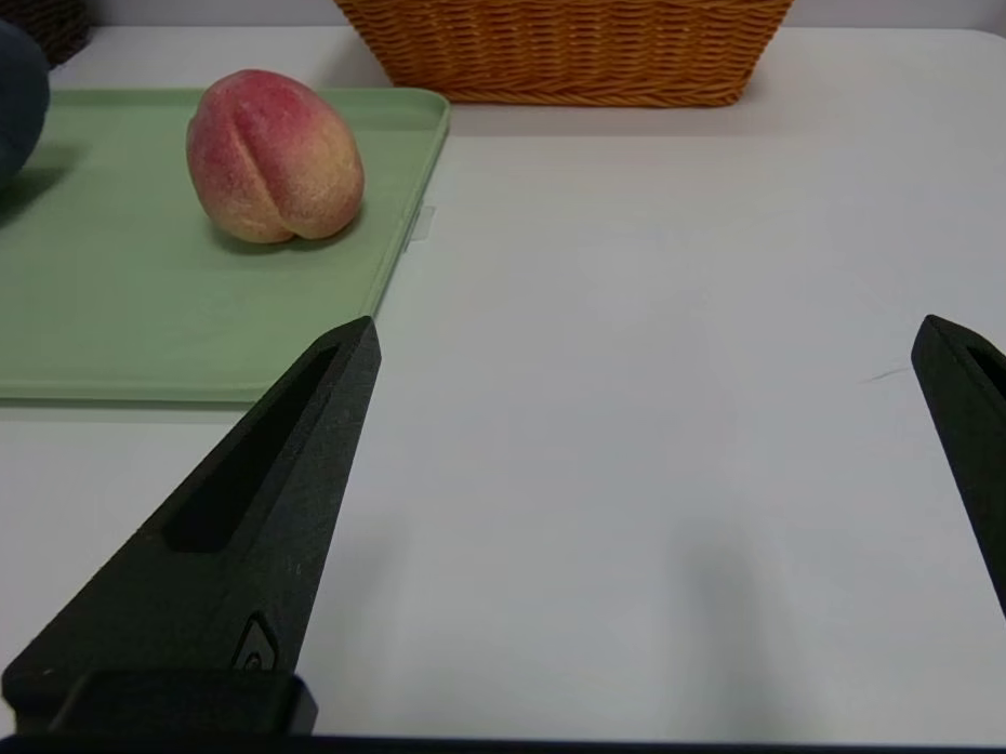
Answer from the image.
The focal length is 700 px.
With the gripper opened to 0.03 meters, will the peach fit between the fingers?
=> nope
